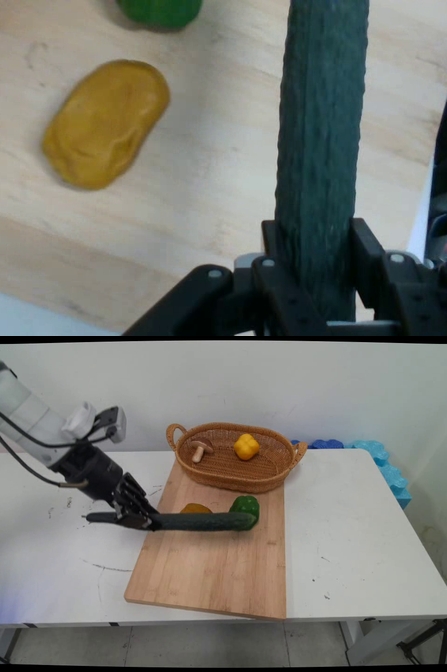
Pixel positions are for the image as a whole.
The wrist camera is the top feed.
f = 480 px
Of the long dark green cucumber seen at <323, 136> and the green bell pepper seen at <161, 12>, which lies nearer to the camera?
That would be the long dark green cucumber.
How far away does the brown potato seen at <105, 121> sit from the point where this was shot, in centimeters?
Close to 29.7 centimeters.
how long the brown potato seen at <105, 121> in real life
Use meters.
Probably 0.091 meters.
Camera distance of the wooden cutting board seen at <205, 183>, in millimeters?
343 millimeters or so.
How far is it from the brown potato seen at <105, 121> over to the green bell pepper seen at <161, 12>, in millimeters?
It comes to 96 millimeters.
